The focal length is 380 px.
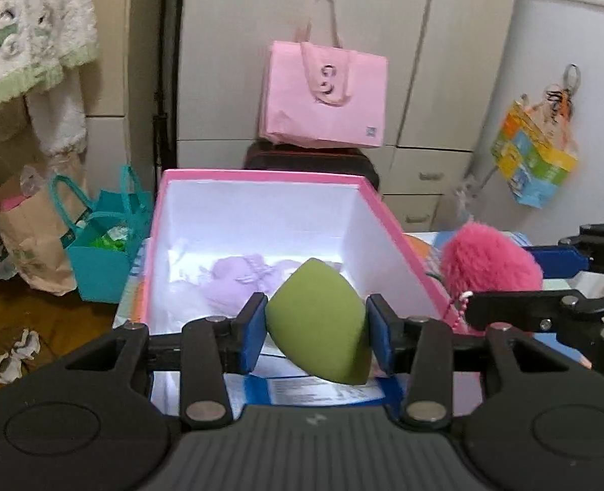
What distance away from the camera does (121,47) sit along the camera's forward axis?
899 mm

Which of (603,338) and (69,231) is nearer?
(603,338)

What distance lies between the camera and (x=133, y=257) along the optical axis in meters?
0.877

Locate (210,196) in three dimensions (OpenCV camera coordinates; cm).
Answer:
(-9.2, -4.8, 36.8)

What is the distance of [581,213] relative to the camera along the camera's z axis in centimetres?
81.1

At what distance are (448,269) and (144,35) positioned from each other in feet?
3.936

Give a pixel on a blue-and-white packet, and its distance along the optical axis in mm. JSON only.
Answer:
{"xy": [309, 390], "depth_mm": 284}

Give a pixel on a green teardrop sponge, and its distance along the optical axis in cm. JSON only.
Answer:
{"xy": [319, 319], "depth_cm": 14.0}

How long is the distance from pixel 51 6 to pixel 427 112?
1168 mm

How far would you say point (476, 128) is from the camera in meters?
1.226

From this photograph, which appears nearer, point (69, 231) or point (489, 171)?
point (69, 231)

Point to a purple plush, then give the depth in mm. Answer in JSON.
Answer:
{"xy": [241, 279], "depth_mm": 300}

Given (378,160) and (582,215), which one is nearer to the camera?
(582,215)

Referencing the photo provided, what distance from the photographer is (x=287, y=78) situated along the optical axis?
2.910ft

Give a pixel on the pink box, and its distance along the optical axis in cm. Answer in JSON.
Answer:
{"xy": [398, 231], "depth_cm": 32.3}

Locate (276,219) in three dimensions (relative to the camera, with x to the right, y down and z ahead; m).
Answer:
(-0.027, -0.028, 0.403)

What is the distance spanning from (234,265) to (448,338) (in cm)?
23.2

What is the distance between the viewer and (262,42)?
897 mm

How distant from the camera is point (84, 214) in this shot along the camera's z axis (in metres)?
0.958

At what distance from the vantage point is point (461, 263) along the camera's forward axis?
16.6 cm

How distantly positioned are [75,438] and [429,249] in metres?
0.498
